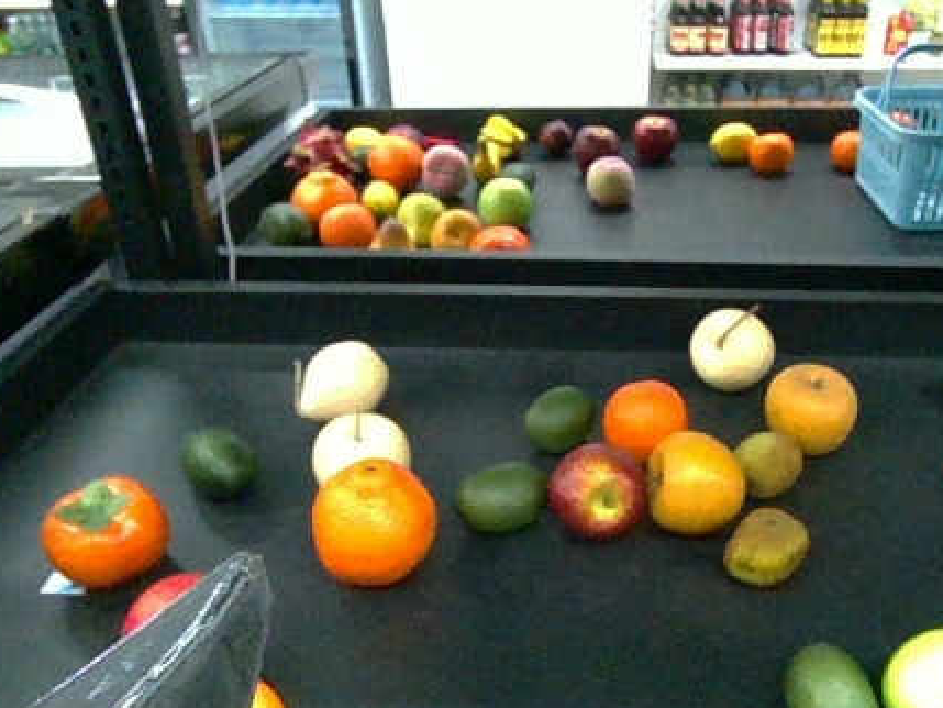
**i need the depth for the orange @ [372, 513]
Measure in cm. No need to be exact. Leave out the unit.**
67

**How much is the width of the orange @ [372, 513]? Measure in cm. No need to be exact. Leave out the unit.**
9

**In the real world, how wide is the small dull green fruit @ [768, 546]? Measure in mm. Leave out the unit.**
54

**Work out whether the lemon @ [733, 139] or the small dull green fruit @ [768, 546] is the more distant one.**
lemon

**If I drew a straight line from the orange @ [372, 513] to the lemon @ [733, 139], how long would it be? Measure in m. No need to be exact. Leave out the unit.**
1.27

